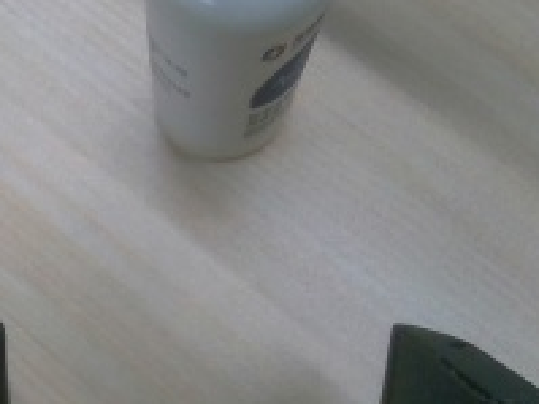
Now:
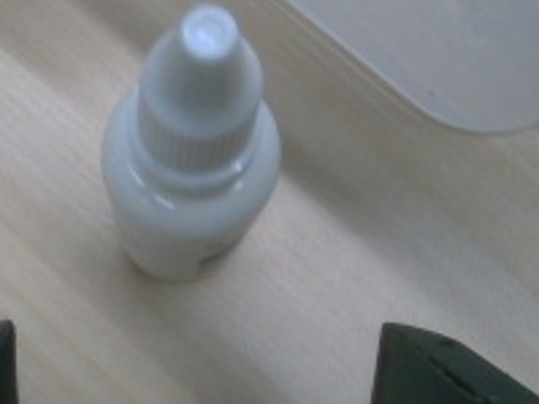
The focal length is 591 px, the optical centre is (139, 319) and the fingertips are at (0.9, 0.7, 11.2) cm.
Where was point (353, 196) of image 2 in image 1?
[408, 58]
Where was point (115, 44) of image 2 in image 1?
out of view
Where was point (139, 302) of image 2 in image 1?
[179, 184]
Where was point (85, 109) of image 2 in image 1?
out of view
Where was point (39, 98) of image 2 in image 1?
out of view
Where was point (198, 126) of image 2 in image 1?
out of view
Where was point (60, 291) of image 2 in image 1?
[92, 178]
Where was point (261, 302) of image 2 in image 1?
[317, 176]
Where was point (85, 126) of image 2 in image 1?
[112, 7]
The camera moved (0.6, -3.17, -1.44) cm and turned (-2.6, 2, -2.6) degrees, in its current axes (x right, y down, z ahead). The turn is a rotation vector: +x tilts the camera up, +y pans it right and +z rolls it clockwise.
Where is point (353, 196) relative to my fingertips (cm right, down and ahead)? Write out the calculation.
Same point in image 1: (408, 58)
Lens distortion: small
With the camera's turn undone = (408, 58) rotated by (2.6, -2, 2.6) degrees = (401, 42)
Disparity in y = 42 - 196 = -154 px
Pixels from centre = 42 - 319 = -277 px
Depth = (focal length * move down - pixels from centre * move ahead) / disparity = (591 * (-3.17) - (-277) * (-1.44)) / (-154) = (-1873.47 - 398.88) / (-154) = -2272.35 / (-154) = 14.8 cm
Right of the camera = (x - centre x) * depth / focal length = (353 - 139) * 14.8 / 591 = 5.4 cm
Down from the camera = (y - centre y) * depth / focal length = (196 - 319) * 14.8 / 591 = -3.1 cm
Offset = (right, down, depth) - fingertips = (5.4, -3.1, 14.8) - (0.9, 0.7, 11.2) = (4.5, -3.8, 3.6) cm
Between the fingers? no
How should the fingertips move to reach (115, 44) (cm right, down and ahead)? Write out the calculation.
Same point in image 1: out of view, so can't triangulate
Estimated depth ≈ 15.0 cm
Right of the camera = (x - centre x) * depth / focal length = (115 - 139) * 15.0 / 591 = -0.6 cm
Down from the camera = (y - centre y) * depth / focal length = (44 - 319) * 15.0 / 591 = -7.0 cm
Offset = (right, down, depth) - fingertips = (-0.6, -7.0, 15.0) - (0.9, 0.7, 11.2) = (-1.5, -7.7, 3.8) cm
Between the fingers? no
